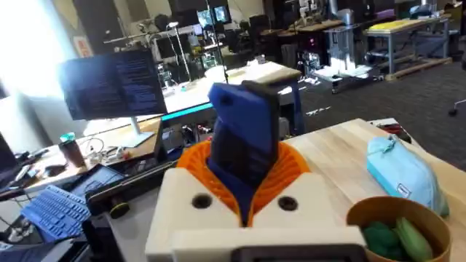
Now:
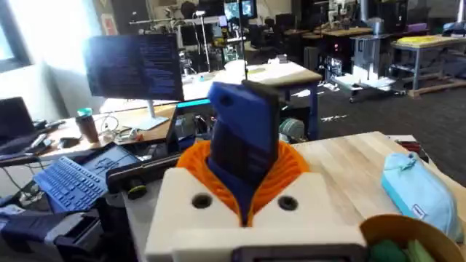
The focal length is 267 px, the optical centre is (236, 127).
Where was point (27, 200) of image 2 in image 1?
[18, 236]
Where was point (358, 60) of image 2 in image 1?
[334, 52]
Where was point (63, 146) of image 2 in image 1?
[49, 175]
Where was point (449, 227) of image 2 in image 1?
[433, 201]
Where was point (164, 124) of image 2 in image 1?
[150, 138]
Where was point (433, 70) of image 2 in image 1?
[406, 52]
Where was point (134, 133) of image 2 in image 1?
[121, 152]
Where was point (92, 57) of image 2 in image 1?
[68, 81]
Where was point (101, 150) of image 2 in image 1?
[88, 173]
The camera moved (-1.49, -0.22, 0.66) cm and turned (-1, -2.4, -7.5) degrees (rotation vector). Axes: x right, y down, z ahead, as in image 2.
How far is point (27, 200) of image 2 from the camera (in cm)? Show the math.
In image 1: (18, 236)
Lens distortion: small
With the camera's turn undone = (18, 236) rotated by (1, 2.4, 7.5) degrees = (26, 200)
Parallax in x = 26 - 27 = -1 px, too small to triangulate
Depth ≈ 188.6 cm
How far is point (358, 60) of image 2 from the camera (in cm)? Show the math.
In image 1: (334, 52)
Lens distortion: small
With the camera's turn undone = (334, 52) rotated by (1, 2.4, 7.5) degrees = (357, 60)
Parallax in x = 357 - 358 = -1 px, too small to triangulate
Depth ≈ 420.8 cm
